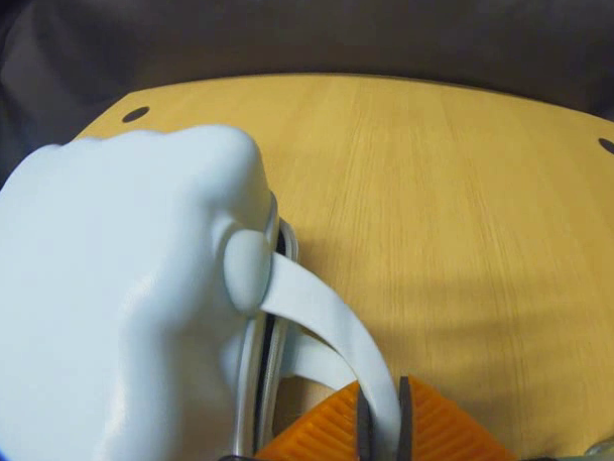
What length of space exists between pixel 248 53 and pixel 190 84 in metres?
0.15

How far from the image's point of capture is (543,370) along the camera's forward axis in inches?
6.70

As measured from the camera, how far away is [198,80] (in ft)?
1.84

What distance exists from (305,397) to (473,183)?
0.28m

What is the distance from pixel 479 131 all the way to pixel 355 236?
260 mm

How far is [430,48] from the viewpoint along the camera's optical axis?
422mm

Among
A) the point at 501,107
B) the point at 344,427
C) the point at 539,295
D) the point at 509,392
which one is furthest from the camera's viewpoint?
the point at 501,107

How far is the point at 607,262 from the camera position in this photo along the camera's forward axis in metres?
0.22

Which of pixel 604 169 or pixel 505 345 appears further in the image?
pixel 604 169

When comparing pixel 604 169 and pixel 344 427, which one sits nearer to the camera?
pixel 344 427

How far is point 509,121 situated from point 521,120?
0.03 meters

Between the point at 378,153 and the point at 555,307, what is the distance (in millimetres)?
258

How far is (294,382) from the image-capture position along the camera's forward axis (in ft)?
0.62

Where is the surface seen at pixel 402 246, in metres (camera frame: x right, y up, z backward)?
(0.081, -0.015, -0.264)

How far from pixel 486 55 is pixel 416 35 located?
0.402ft

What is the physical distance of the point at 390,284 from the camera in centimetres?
24.1

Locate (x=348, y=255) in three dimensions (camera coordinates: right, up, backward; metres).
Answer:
(0.034, -0.024, -0.264)

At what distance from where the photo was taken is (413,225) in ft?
0.91

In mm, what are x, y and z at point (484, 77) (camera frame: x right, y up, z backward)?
(281, 312, -436)

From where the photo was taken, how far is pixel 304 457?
0.08 m

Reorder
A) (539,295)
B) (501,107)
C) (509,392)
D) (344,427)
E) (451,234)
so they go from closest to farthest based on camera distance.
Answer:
(344,427) < (509,392) < (539,295) < (451,234) < (501,107)

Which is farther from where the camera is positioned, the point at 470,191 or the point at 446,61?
the point at 446,61

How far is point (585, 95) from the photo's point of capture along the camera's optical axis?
15.02 inches
